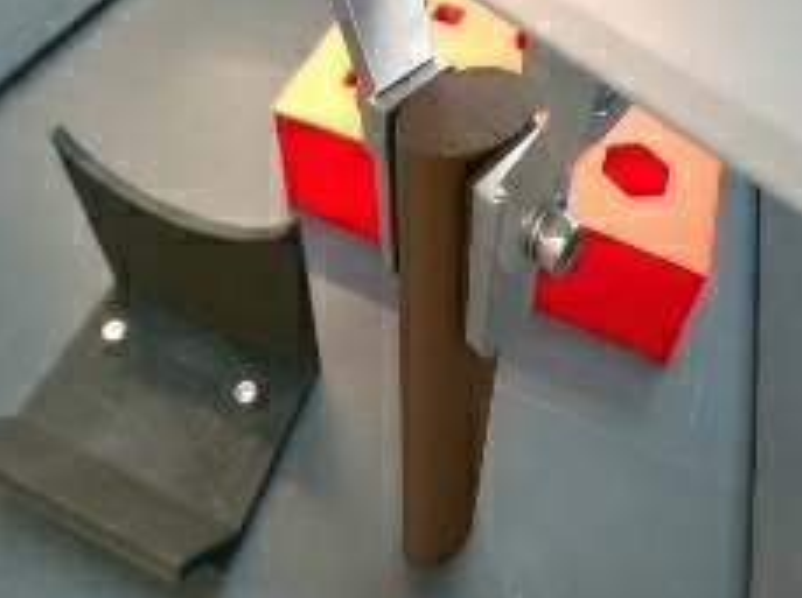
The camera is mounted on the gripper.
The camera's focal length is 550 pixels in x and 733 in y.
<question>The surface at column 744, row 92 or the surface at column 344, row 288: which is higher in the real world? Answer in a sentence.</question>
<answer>Of the surface at column 744, row 92 and the surface at column 344, row 288, the surface at column 744, row 92 is higher.</answer>
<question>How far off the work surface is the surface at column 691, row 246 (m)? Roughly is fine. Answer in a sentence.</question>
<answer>Measured up from the work surface, the surface at column 691, row 246 is at 0.05 meters.</answer>
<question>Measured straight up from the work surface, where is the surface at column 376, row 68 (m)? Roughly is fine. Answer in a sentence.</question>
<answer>The surface at column 376, row 68 is 0.15 meters above the work surface.</answer>
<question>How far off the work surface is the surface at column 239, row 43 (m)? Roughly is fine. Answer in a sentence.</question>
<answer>Relative to the work surface, the height of the surface at column 239, row 43 is 0.00 meters.</answer>
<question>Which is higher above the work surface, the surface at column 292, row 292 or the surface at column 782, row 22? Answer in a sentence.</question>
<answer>The one that's higher is the surface at column 782, row 22.</answer>
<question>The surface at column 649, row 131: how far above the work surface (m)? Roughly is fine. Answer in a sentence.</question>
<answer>Measured up from the work surface, the surface at column 649, row 131 is at 0.05 meters.</answer>
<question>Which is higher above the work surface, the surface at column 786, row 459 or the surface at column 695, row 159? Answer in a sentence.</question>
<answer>Of the surface at column 786, row 459 and the surface at column 695, row 159, the surface at column 695, row 159 is higher.</answer>
